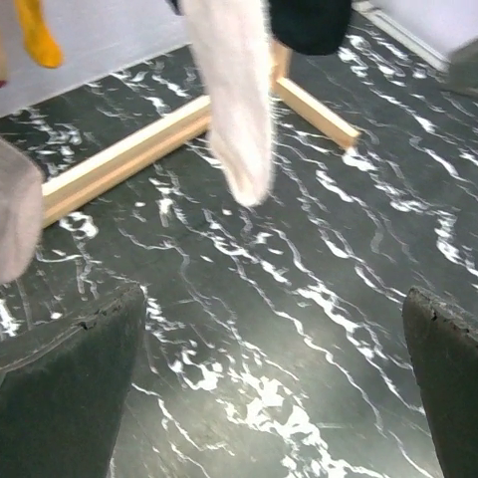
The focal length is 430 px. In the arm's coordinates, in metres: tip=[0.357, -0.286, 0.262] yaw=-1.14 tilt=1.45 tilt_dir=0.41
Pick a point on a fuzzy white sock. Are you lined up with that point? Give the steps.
Fuzzy white sock: pixel (227, 24)
Spot straight below the gripper: (239, 424)
Error right in the picture ≈ -0.024 m
Error up in the picture ≈ 0.112 m
Picture right, in the arm's axes = (cos(yaw), sin(yaw)) = (cos(-1.14), sin(-1.14)) = (0.418, -0.909)
Picture up, in the arm's axes = (-sin(yaw), cos(yaw)) = (0.909, 0.418)
Move = error right * picture right + error up * picture up = -0.024 * (0.418, -0.909) + 0.112 * (0.909, 0.418) = (0.092, 0.069) m
Goal = tip + move = (0.357, -0.286) + (0.092, 0.069) = (0.449, -0.217) m
Length of the move = sqrt(0.092^2 + 0.069^2) = 0.115 m
Lined up (within 0.02 m)? 0.115 >= 0.02, so no
